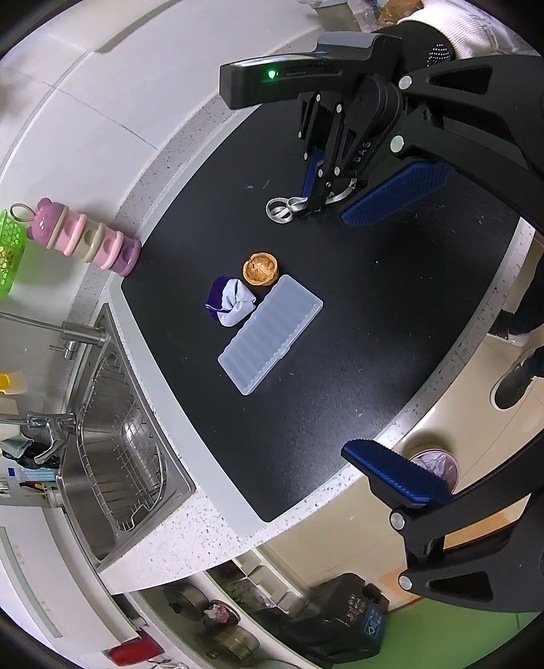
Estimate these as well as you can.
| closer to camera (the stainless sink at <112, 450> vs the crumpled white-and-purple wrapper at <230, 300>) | The crumpled white-and-purple wrapper |
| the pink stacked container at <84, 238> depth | 31.1 centimetres |
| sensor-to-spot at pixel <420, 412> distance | 16.4 centimetres |
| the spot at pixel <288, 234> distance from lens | 25.0 centimetres |
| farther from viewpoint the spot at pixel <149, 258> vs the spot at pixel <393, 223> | The spot at pixel <149, 258> |
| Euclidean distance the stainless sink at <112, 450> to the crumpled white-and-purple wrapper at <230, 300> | 55.1 centimetres |
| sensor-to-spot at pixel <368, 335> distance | 19.4 centimetres |
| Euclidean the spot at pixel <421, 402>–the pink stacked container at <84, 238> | 48.3 centimetres |
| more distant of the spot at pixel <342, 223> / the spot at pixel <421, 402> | The spot at pixel <342, 223> |
